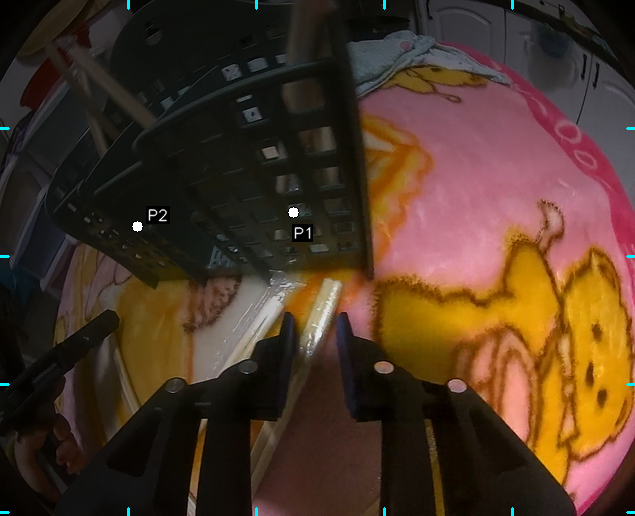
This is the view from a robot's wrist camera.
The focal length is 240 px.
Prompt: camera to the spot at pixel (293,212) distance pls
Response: 9.1 centimeters

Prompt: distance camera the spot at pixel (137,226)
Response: 9.6 centimeters

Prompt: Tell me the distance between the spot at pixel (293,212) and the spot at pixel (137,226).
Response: 7.9 centimeters

